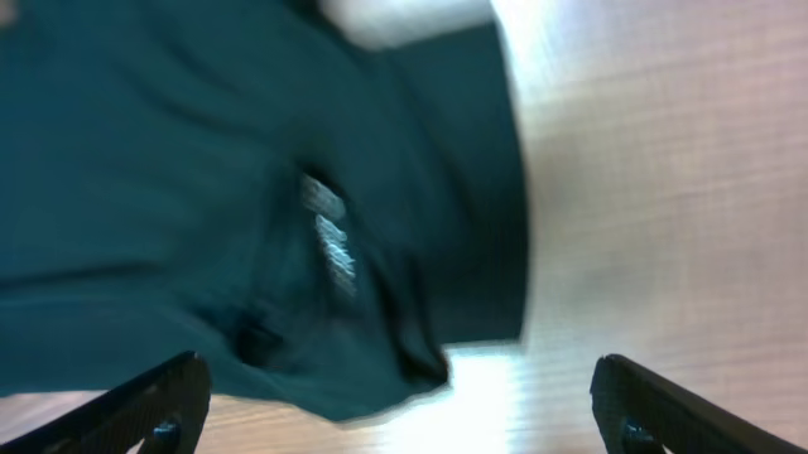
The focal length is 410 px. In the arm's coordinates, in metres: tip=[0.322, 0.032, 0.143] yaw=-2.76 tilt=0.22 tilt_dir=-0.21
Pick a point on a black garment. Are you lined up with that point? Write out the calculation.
Black garment: at (183, 102)
Spot straight below the gripper: (450, 208)
Gap right in the picture ≈ -0.168 m
Gap up in the picture ≈ 0.059 m
Picture right, in the arm's axes = (cos(yaw), sin(yaw)) = (cos(-2.76), sin(-2.76)) = (-0.928, -0.372)
Picture up, in the arm's axes = (-sin(yaw), cos(yaw)) = (0.372, -0.928)
Move = gap right * picture right + gap up * picture up = -0.168 * (-0.928, -0.372) + 0.059 * (0.372, -0.928) = (0.178, 0.008) m
New position = tip + move = (0.322, 0.032) + (0.178, 0.008) = (0.500, 0.040) m
Length of the move = sqrt(0.178^2 + 0.008^2) = 0.178 m
Lined up (within 0.02 m)? 0.178 >= 0.02, so no
